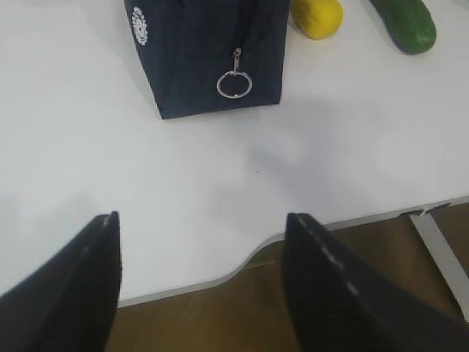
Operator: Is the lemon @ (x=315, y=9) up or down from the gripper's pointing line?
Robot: You'd move up.
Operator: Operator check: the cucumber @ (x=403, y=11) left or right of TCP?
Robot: Right!
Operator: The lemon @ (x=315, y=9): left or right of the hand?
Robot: Right!
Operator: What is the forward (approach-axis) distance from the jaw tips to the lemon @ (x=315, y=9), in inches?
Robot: Approximately 13.8 in.
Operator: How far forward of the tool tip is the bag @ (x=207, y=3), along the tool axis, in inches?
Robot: Looks like 7.9 in.
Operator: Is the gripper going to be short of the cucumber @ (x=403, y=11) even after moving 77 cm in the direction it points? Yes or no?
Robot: No
